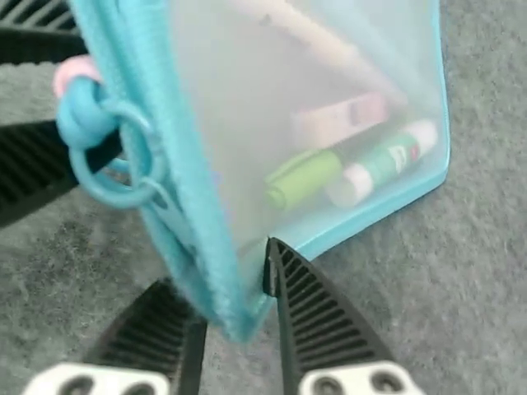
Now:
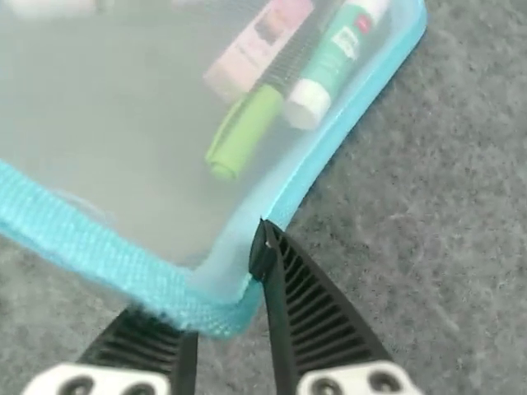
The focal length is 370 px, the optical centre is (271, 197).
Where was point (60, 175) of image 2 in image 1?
hidden
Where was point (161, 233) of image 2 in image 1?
hidden
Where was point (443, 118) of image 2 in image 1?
out of view
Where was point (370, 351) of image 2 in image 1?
on the gripper
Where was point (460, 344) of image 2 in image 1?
out of view
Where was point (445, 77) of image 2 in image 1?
out of view
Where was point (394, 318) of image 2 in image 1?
out of view
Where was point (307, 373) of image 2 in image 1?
on the gripper
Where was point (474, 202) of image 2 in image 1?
out of view
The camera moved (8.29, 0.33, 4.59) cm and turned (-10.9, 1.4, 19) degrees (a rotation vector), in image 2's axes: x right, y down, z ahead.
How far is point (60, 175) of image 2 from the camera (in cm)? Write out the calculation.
Same point in image 1: hidden, so can't triangulate
Estimated depth ≈ 14.0 cm
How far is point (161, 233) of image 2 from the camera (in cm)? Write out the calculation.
Same point in image 1: hidden, so can't triangulate
Estimated depth ≈ 14.2 cm
